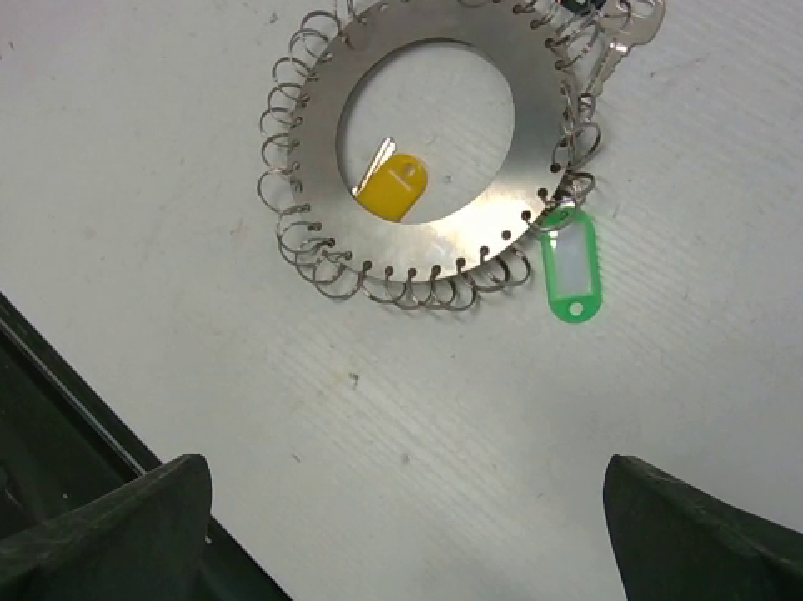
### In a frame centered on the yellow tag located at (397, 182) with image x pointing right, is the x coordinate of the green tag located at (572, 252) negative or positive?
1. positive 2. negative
1

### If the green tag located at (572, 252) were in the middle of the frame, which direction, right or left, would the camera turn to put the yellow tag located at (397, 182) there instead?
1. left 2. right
1

